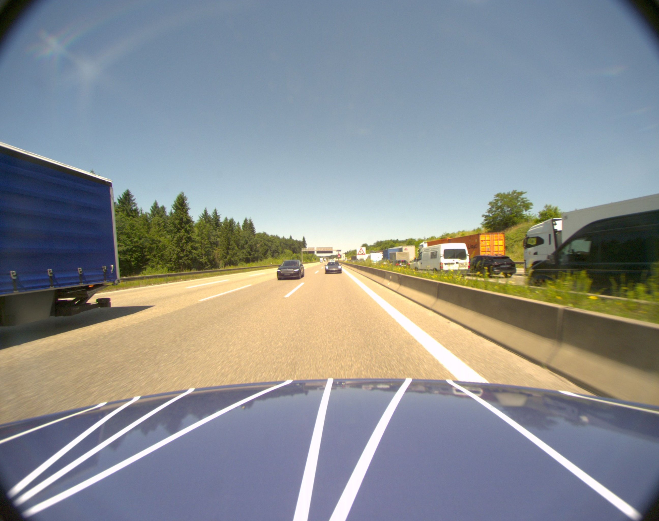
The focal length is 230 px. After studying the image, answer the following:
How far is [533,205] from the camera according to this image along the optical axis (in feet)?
141

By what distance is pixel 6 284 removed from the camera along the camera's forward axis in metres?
4.48

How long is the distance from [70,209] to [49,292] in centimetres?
202

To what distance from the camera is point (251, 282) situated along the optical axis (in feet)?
60.6

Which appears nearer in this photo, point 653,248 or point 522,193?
point 653,248

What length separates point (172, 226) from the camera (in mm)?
73122

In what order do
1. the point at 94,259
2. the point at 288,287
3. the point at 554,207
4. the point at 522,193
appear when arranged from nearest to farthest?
the point at 94,259
the point at 288,287
the point at 554,207
the point at 522,193

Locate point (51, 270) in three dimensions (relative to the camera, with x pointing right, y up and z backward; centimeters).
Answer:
(-628, -17, -521)

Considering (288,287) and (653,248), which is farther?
(288,287)

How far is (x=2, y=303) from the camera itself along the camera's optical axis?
4435 millimetres

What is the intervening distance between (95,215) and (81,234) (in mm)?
664

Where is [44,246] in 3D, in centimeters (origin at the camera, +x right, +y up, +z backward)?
(-629, 37, -508)

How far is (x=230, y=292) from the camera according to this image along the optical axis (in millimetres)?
12533

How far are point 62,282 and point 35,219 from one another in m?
1.42

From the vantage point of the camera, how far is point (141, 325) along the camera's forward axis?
6.41m

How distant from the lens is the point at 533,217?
4415cm

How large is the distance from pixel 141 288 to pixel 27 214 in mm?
14659

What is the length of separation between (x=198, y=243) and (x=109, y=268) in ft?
260

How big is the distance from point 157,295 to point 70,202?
8304mm

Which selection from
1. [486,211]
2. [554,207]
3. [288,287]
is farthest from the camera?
[486,211]

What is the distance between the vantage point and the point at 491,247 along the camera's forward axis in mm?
22080

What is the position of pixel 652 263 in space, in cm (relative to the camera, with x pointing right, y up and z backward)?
(676, 0, -487)

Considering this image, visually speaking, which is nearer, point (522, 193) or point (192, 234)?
point (522, 193)
